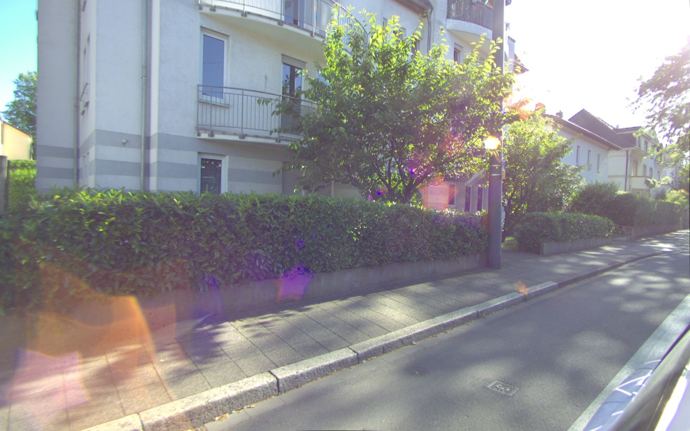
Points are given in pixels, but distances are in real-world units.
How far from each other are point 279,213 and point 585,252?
11.1 metres

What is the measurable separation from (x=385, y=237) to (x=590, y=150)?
3026 cm

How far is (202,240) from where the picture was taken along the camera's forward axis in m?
4.06

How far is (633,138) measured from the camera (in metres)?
38.1

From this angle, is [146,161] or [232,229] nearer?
[232,229]

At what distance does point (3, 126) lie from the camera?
112 ft

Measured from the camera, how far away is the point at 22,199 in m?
3.39

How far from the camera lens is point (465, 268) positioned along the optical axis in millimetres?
7626

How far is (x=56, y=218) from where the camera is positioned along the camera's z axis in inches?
126

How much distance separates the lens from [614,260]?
33.1 ft

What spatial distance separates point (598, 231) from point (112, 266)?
15934 mm

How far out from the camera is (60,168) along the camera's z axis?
10.7 meters

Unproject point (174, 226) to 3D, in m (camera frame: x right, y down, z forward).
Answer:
(-1.77, 0.15, 3.81)

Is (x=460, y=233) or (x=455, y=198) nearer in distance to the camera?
(x=460, y=233)

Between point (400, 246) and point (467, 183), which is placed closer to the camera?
point (400, 246)

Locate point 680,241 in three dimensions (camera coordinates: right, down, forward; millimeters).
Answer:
(16588, 1426, 17379)

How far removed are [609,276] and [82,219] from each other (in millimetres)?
10074

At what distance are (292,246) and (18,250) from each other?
2764 mm

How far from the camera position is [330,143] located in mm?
7128

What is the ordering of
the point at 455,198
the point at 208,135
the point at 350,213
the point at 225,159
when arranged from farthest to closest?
1. the point at 455,198
2. the point at 225,159
3. the point at 208,135
4. the point at 350,213

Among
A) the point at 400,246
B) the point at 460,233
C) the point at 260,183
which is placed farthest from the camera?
the point at 260,183

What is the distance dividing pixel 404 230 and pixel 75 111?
35.0 ft

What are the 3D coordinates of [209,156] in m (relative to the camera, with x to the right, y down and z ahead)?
(-3.11, -1.27, 8.47)
